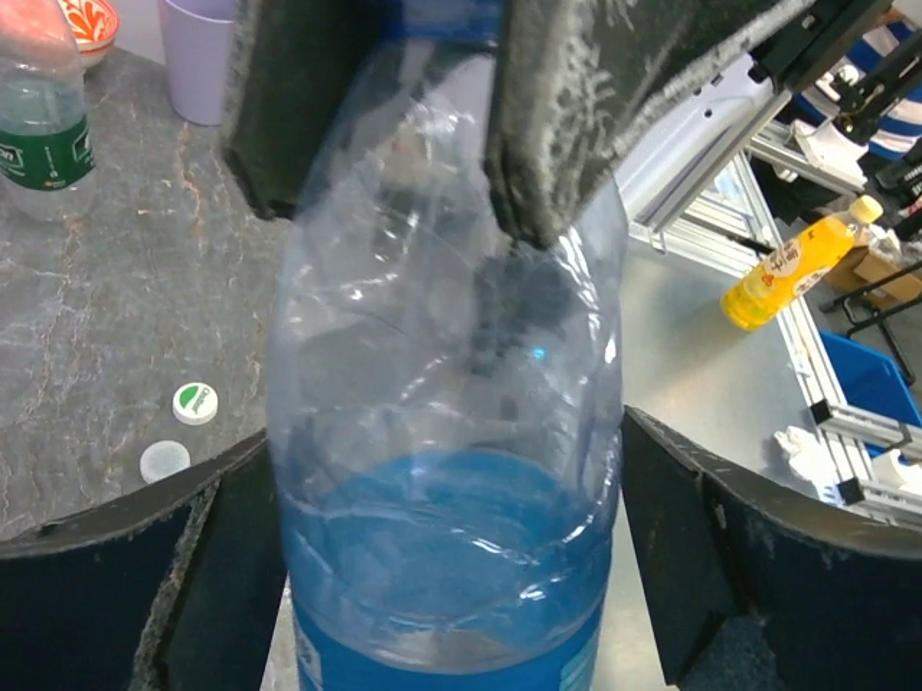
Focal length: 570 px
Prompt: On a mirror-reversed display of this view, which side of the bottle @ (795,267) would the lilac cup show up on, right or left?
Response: right

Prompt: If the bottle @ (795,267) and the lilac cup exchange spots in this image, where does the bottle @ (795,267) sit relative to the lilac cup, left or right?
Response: left

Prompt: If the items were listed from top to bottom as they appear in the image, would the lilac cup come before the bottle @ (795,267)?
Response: yes

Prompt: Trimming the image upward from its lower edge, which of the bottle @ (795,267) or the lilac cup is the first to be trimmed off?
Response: the bottle

